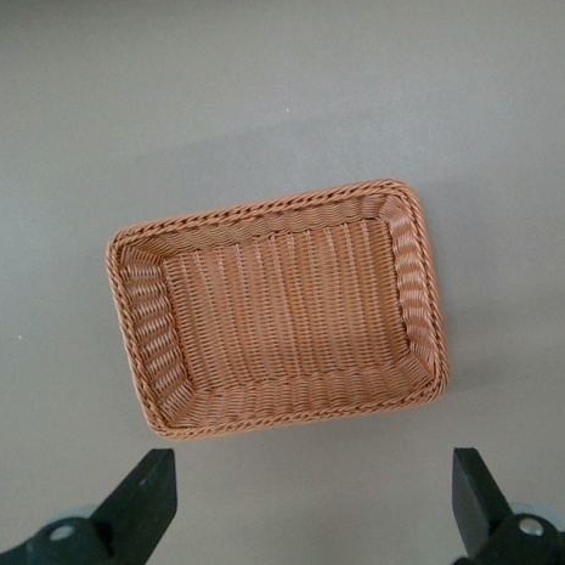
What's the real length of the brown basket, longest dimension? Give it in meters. It's 0.347 m long.
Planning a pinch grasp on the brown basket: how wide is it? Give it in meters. The brown basket: about 0.246 m.
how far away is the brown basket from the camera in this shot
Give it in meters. About 0.567 m.
